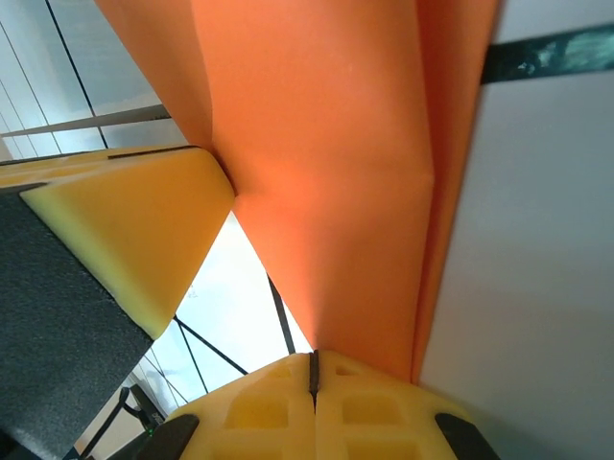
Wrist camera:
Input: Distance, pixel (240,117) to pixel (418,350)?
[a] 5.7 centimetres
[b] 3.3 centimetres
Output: a
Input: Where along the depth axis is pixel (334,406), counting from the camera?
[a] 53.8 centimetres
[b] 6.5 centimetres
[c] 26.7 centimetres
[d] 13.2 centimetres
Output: b
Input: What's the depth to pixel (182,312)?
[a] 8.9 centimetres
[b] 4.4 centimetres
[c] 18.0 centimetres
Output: c
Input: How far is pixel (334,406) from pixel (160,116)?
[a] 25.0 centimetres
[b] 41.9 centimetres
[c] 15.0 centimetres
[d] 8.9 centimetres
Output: d
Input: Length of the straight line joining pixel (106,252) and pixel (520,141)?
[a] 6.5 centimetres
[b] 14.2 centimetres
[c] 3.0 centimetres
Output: a
